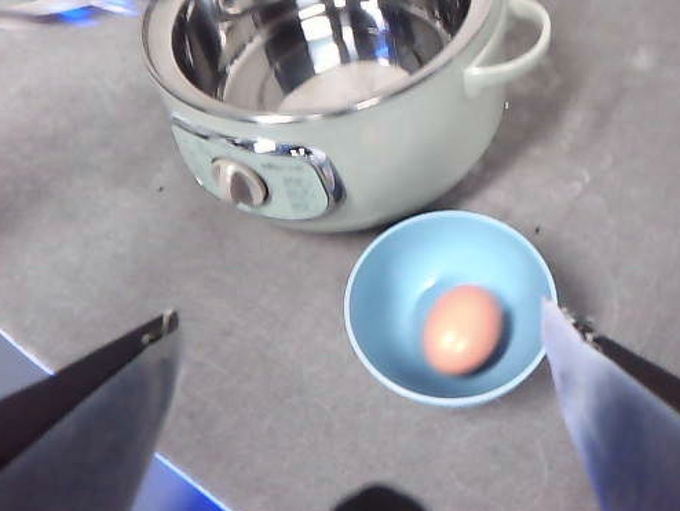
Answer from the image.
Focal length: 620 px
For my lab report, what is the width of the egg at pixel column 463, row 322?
4.7 cm

